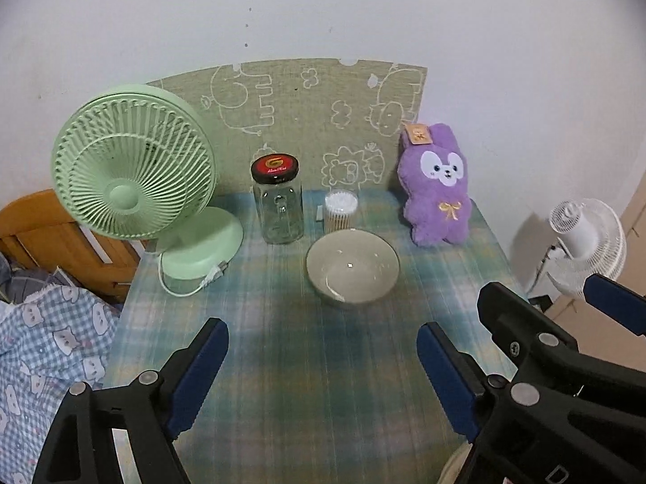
Operator: Which vertical line of a 3x3 composition grid lies farther from the purple plush toy: right or left?
a. right b. left
Robot: b
Operator: In a depth map coloured red for near and blue for far, would the purple plush toy be bluer than the green desk fan?
a. no b. yes
Robot: b
Operator: After a horizontal flip of the picture, which one should I tell a viewer is the leftmost, the green desk fan or the purple plush toy?
a. the green desk fan b. the purple plush toy
Robot: b
Operator: Which way should the camera turn, right or left, for the green desk fan to leave the frame before whatever is at the centre of the current view does?
a. left b. right
Robot: b
Operator: Towing the purple plush toy and the green desk fan away from the lens together, is the purple plush toy the trailing one?
a. yes b. no
Robot: b
